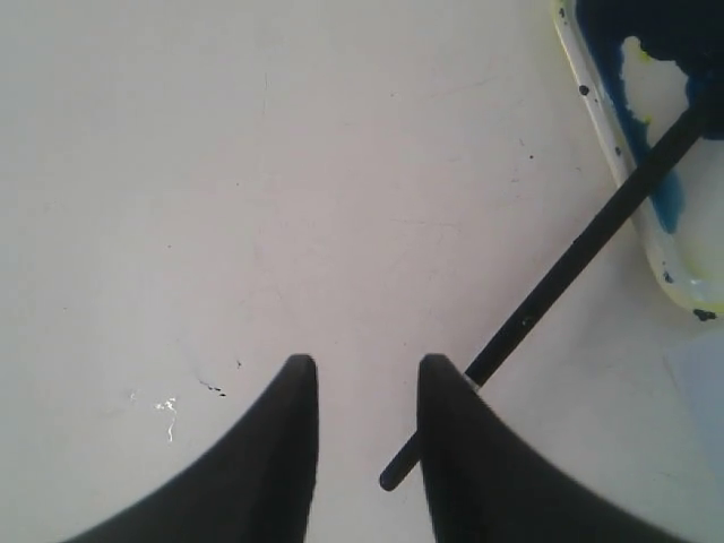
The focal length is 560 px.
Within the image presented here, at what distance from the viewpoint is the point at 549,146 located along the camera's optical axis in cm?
28.3

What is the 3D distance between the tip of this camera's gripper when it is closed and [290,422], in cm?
3.5

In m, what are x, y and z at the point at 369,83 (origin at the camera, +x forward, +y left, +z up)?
(0.283, -0.005, 0.083)

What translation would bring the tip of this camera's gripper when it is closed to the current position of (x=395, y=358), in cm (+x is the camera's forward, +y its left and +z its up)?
(15.5, -1.6, -2.3)

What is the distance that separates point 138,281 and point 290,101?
116 mm

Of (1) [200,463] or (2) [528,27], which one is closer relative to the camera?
(1) [200,463]

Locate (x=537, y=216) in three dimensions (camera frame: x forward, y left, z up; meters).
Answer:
(0.281, -0.089, 0.015)

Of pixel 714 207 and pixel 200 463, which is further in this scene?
pixel 714 207

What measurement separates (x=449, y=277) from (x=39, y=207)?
20.4cm

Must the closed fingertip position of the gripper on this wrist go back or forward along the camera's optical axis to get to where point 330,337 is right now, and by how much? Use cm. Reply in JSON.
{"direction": "forward", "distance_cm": 15.4}

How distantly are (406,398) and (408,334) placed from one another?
1.24 inches

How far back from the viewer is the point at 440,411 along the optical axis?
3.64 inches

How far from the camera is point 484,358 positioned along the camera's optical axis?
24.7 centimetres

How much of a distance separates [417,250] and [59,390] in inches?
7.24

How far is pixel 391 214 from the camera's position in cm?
27.8

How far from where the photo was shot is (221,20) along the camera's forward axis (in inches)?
11.17

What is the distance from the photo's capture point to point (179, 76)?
281 mm

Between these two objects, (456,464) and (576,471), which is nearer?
(456,464)

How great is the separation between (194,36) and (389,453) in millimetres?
229

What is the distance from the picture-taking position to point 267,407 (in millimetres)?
92

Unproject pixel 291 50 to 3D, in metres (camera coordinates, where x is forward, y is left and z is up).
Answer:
(0.284, 0.035, 0.099)

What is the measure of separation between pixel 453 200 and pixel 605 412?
0.422ft

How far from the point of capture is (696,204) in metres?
0.281

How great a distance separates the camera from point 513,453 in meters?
0.079

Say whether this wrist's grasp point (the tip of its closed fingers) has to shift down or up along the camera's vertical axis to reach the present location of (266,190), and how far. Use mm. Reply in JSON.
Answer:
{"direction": "up", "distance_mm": 60}
